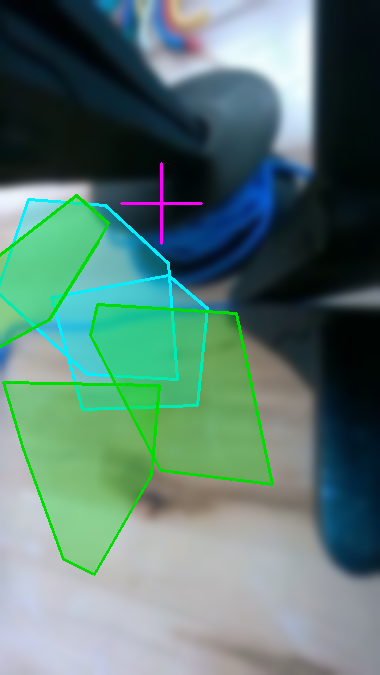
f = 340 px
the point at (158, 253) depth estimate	4.9 in
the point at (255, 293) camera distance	3.3 in
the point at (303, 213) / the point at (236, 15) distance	7.1 in
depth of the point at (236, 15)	6.8 in
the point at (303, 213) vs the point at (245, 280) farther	the point at (245, 280)
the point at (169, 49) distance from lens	7.4 in
